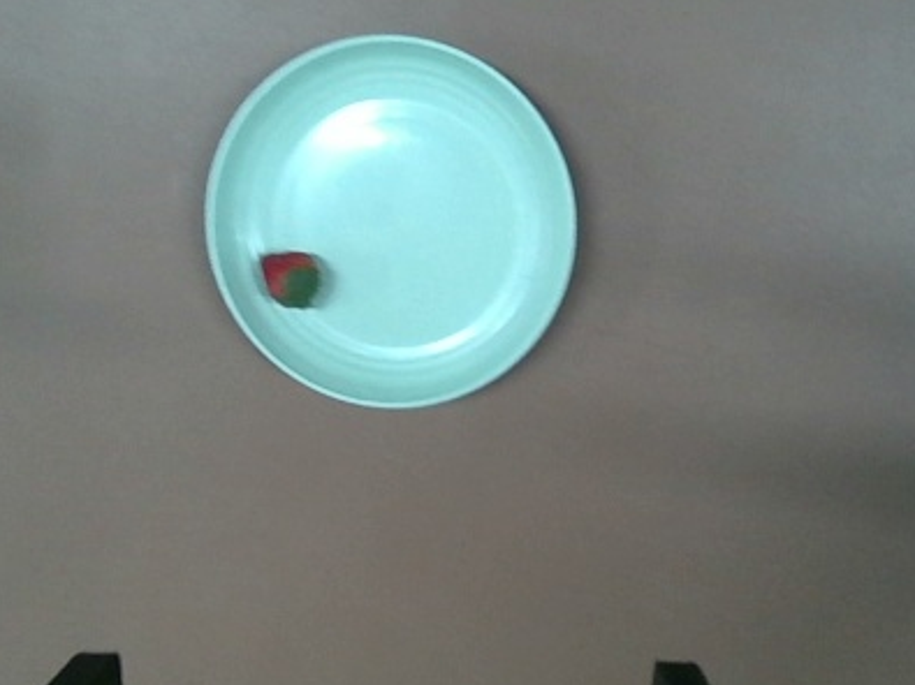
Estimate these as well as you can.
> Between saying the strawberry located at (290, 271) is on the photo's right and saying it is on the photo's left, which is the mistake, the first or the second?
the first
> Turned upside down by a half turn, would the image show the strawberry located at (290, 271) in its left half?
no
